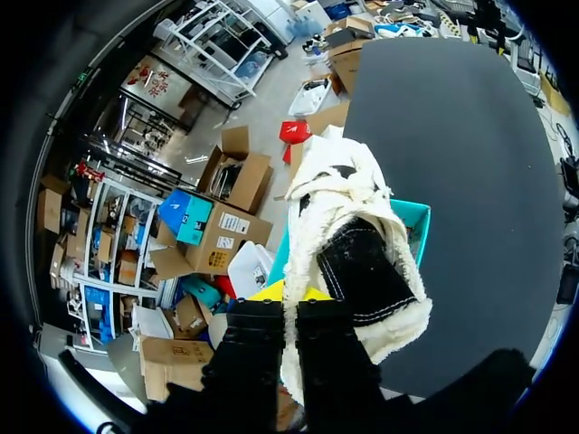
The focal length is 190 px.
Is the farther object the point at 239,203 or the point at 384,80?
the point at 239,203

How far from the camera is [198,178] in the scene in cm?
262.3

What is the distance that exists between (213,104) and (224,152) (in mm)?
1926

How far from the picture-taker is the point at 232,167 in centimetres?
160.2

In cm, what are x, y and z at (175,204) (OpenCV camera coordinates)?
(-76.3, -5.2, 110.2)

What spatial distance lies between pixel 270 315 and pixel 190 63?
131.09 inches

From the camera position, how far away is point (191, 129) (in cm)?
321.8

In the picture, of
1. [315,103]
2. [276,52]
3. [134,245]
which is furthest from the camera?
[276,52]

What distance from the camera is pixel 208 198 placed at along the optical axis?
116.1 centimetres

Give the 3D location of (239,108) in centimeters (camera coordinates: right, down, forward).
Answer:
(-84.9, -169.3, 271.5)

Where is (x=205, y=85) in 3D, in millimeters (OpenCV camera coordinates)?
(-1360, -2025, 2325)

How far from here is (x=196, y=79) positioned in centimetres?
215.6

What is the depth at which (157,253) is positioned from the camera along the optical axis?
1.184 meters

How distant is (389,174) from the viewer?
389mm

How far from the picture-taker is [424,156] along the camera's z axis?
0.344 metres

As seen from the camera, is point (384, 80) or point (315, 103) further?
point (315, 103)

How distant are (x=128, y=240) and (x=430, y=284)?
2.587 m

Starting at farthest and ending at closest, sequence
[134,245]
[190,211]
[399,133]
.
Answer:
[134,245] > [190,211] > [399,133]

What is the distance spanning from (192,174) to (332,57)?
2666 mm

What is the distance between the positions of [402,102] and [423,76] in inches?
6.36

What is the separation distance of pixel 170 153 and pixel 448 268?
4101mm

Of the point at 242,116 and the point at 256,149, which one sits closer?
the point at 256,149

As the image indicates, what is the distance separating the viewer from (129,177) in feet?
5.697
